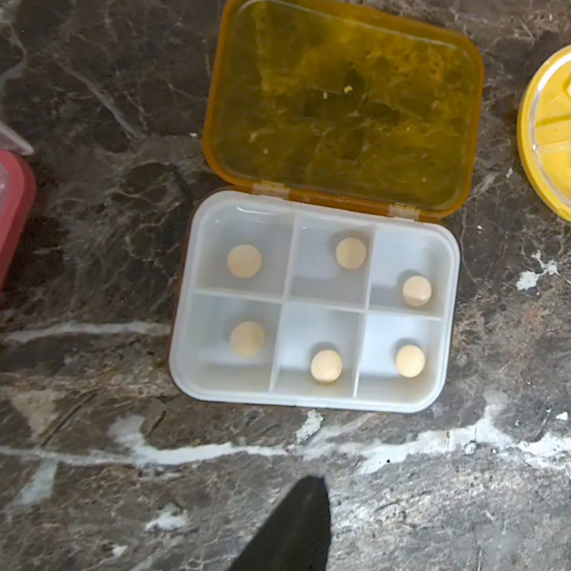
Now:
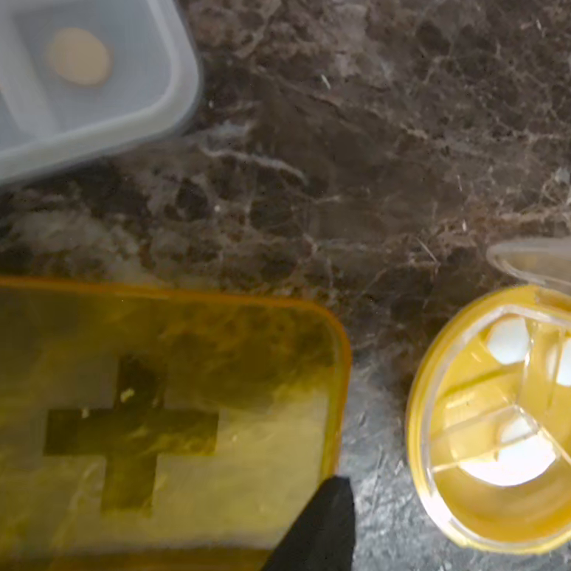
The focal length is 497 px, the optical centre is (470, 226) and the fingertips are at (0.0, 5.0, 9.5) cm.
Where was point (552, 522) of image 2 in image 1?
out of view
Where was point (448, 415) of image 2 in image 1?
[543, 138]
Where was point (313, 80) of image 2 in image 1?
out of view
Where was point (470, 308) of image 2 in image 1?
[555, 54]
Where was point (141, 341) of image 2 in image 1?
[356, 57]
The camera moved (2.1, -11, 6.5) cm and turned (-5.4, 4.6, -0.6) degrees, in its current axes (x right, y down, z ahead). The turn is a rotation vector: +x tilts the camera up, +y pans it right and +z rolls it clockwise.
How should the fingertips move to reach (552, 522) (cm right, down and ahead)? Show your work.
Same point in image 1: out of view, so can't triangulate
Depth by eye ≈ 14.9 cm
Right of the camera ≈ 2.4 cm
Down from the camera ≈ 8.3 cm
From the fingertips = (right, down, depth) − fingertips = (2.4, 8.3, 14.9) − (0.0, 5.0, 9.5) = (2.4, 3.3, 5.4) cm
Would closing now pinch that exact spot? no
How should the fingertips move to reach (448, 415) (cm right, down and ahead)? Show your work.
Same point in image 1: (543, 138)
Lens distortion: small
Without the rotation = (543, 138) rotated by (5.4, -4.6, 0.6) degrees = (505, 90)
Parallax in y = 90 − 415 = -325 px
Pixels from centre = 90 − 226 = -136 px
Depth = (focal length × move down − pixels from centre × move ahead) / parallax = (497 × (-11) − (-136) × 6.5) / (-325) = (-5467 − (-884)) / (-325) = -4583 / (-325) = 14.1 cm
Right of the camera ≈ -0.6 cm
Down from the camera ≈ 5.0 cm
From the fingertips = (right, down, depth) − fingertips = (-0.6, 5.0, 14.1) − (0.0, 5.0, 9.5) = (-0.6, 0.0, 4.6) cm
Would closing now pinch that exact spot? no
